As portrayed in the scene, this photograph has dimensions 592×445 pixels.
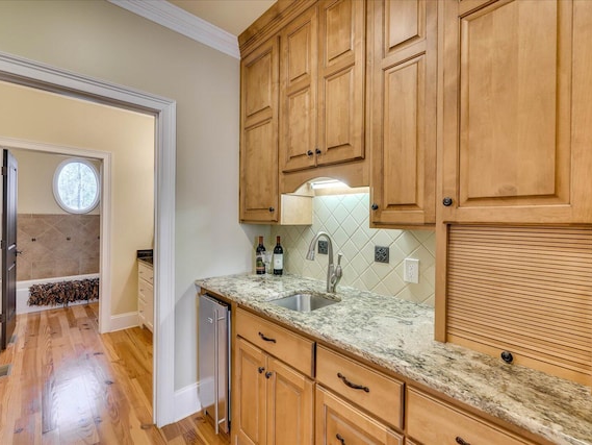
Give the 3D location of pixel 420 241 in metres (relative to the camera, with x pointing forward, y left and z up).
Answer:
(1.53, -0.66, -0.10)

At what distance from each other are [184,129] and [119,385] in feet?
6.94

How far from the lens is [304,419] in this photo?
4.15 ft

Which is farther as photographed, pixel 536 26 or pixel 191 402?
pixel 191 402

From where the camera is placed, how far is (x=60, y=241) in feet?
16.8

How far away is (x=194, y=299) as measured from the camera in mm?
2148

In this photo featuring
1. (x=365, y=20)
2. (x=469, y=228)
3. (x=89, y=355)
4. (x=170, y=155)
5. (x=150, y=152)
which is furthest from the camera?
(x=150, y=152)

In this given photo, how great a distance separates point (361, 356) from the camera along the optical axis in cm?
103

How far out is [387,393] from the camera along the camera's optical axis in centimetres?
97

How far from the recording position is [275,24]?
6.41ft

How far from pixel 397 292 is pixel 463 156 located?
90 centimetres

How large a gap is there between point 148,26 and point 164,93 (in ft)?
1.31

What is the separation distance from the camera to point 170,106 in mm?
2008

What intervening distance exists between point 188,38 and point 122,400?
8.73 ft

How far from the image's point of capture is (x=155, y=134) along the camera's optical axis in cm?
203

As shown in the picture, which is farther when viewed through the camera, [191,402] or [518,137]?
[191,402]

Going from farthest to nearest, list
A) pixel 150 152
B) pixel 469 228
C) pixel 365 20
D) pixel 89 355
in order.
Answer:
1. pixel 150 152
2. pixel 89 355
3. pixel 365 20
4. pixel 469 228

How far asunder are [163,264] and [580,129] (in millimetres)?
2107

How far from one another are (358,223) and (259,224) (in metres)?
0.87

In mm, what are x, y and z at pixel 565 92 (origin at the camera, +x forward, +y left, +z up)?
(774, -735, 354)

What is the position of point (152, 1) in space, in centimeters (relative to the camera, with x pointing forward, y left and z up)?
(188, 88, 136)

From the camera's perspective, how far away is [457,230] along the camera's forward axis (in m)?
1.03

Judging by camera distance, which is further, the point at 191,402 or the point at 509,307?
the point at 191,402
